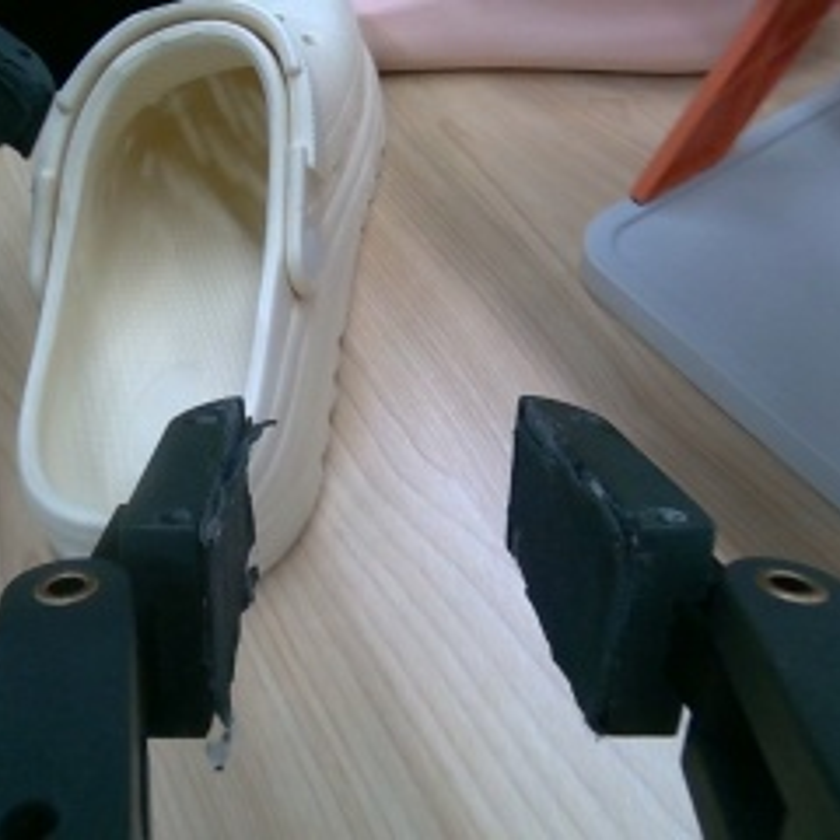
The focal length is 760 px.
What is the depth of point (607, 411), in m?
0.24
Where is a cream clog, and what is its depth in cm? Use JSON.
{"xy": [211, 141], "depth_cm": 26.6}
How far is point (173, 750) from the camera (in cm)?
20.8
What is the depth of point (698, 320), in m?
0.24
